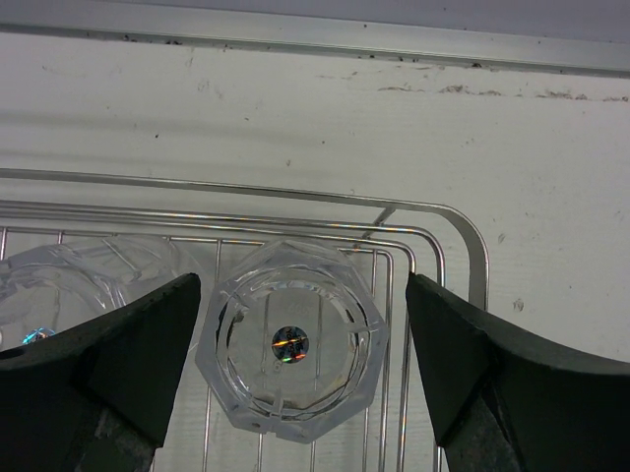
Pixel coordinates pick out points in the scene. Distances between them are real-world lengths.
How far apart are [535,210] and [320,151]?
0.491ft

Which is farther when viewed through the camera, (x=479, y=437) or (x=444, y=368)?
(x=444, y=368)

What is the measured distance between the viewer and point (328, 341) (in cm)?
13.2

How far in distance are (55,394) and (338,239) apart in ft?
0.613

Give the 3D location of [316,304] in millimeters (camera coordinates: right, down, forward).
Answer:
(-2, 22, 132)

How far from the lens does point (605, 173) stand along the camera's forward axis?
26.0cm

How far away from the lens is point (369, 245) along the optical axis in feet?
0.820

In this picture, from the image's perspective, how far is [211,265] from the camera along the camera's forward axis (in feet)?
0.792

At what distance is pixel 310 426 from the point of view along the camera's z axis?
0.429 feet

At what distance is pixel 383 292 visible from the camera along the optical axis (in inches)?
9.82

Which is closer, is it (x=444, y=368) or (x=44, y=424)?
(x=44, y=424)

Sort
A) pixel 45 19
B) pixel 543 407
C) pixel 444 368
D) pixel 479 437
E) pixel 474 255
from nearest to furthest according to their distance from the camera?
pixel 543 407 → pixel 479 437 → pixel 444 368 → pixel 474 255 → pixel 45 19

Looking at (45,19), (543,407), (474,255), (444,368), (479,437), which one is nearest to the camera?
(543,407)

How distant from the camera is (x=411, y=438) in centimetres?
24.7

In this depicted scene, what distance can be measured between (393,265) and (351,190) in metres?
0.056

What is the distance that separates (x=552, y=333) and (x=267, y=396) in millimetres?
213

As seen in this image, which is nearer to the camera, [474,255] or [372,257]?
[474,255]

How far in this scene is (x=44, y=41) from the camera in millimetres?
244

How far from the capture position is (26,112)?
0.241 meters

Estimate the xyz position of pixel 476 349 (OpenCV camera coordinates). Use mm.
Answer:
(37, 26, 90)

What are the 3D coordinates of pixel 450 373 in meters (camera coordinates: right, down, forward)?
(0.036, 0.037, 0.106)

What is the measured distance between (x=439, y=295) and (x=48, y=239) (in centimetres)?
24.0

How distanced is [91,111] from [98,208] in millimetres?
63
